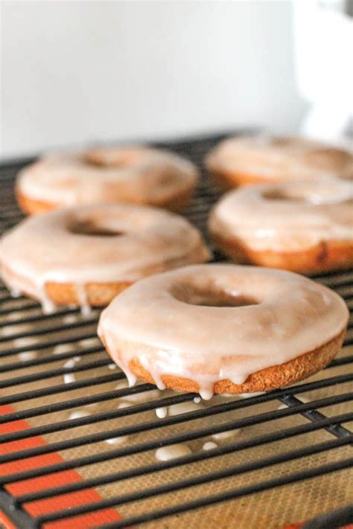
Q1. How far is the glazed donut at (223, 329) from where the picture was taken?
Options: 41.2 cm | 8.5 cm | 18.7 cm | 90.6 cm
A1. 41.2 cm

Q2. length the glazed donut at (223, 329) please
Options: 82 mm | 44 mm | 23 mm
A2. 82 mm

